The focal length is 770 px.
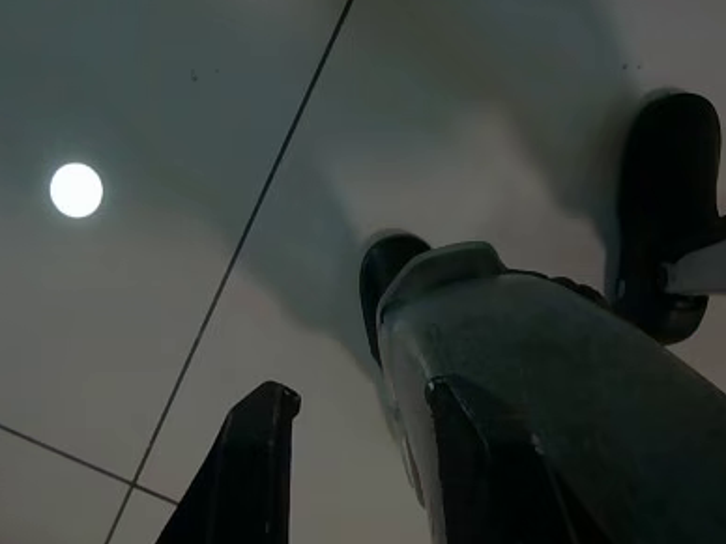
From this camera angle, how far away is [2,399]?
1.950 feet

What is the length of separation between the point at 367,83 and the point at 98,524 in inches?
16.75

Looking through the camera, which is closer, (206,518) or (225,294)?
(206,518)

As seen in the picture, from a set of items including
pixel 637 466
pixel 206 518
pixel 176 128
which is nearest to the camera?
pixel 206 518

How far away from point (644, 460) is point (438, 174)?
471 millimetres

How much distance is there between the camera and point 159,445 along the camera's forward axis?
0.610 metres

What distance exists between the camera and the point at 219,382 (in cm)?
60.3

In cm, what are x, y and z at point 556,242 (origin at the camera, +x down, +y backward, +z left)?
(-2.2, -60.2, -14.8)

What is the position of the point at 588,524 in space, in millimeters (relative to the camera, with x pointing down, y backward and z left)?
(27, -82, -24)

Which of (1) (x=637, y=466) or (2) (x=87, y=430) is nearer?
(1) (x=637, y=466)

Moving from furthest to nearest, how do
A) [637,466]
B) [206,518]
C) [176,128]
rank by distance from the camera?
1. [176,128]
2. [637,466]
3. [206,518]

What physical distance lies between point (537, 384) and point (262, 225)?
446mm

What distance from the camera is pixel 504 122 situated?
0.581m

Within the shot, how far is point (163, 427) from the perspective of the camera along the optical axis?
1.993 feet

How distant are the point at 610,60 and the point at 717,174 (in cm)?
11.6

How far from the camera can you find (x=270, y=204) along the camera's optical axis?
0.577 meters

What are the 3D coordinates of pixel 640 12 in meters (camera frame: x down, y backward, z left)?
(-0.188, -0.578, -0.201)

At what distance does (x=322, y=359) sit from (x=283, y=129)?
7.17 inches

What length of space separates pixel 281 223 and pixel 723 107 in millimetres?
340

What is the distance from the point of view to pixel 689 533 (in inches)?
4.24

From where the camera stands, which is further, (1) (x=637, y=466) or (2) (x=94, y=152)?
(2) (x=94, y=152)

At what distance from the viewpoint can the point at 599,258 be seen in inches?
23.88

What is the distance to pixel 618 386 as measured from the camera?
144 millimetres
